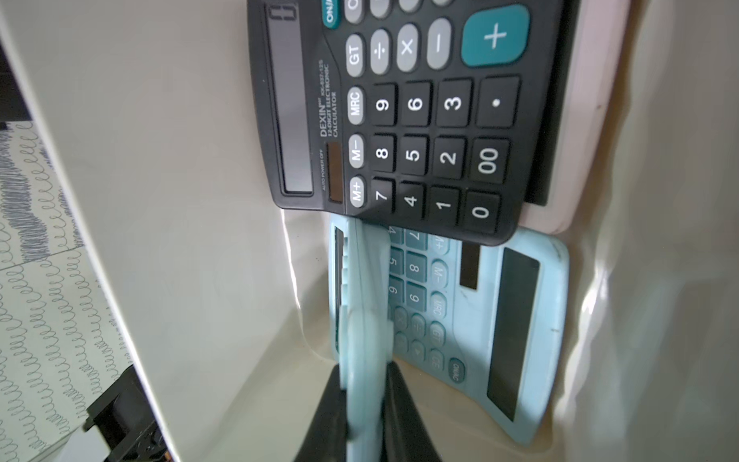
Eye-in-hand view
How far away does the point at <64, 23> sit from the point where this was shot? -> about 4 inches
Which one is less deep in the scene, the black calculator at <418, 114> or the light blue calculator at <366, 313>? -> the light blue calculator
Based on this photo, what's the distance between the point at <223, 26> and the light blue calculator at <366, 313>? -> about 6 inches
what depth is the point at <500, 170> at -> about 4 inches
How far apart, point to point, are the point at <60, 122> and the black calculator at <418, 114>? -> about 6 inches
How far from the point at <221, 290> is the point at <64, 23>? -> about 5 inches
Tell me the distance from the camera to the point at <223, 26>. -> about 6 inches
